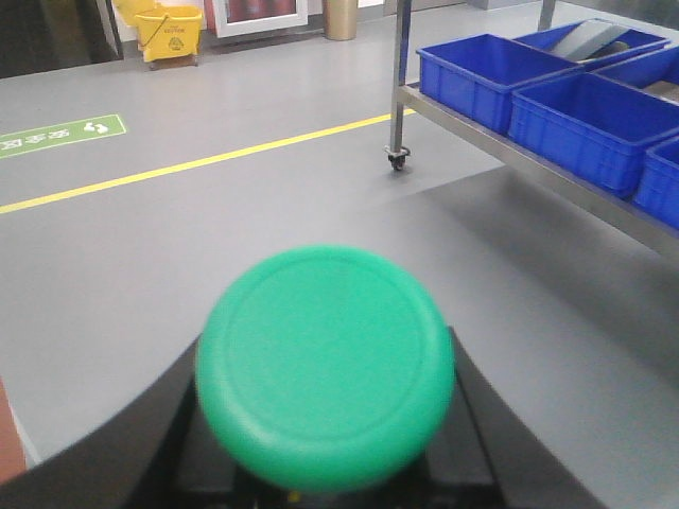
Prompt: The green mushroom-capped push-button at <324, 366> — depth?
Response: 3.2 inches.

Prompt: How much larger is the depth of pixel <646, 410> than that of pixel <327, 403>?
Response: 47.6 inches.

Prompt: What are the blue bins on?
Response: The blue bins are on a metal rack with wheels.

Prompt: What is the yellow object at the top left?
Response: It is a yellow mop bucket on wheels.

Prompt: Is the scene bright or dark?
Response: Bright

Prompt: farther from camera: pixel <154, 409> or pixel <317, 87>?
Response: Pixel <317, 87>.

